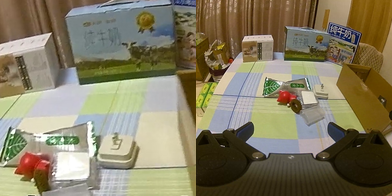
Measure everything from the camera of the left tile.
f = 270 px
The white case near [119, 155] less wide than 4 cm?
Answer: no
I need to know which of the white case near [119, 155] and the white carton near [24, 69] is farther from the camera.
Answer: the white carton
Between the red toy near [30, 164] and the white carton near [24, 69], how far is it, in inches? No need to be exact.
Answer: 14 in
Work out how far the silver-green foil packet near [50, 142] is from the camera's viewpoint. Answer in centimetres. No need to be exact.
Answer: 50 cm
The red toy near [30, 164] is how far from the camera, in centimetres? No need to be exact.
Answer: 47 cm
